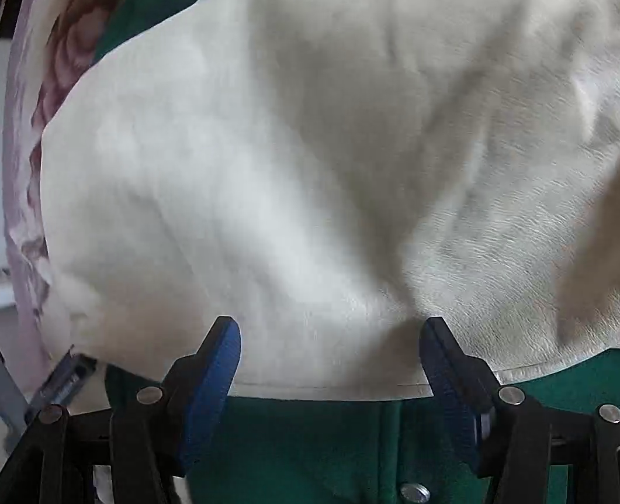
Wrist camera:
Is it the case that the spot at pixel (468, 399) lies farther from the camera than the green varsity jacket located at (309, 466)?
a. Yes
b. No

b

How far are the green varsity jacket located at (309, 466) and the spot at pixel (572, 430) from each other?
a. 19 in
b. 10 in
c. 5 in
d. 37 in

c

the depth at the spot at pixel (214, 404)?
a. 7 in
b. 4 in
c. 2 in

b

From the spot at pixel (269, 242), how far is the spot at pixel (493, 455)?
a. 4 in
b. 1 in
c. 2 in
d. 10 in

a

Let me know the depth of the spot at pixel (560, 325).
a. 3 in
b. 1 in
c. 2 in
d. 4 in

d

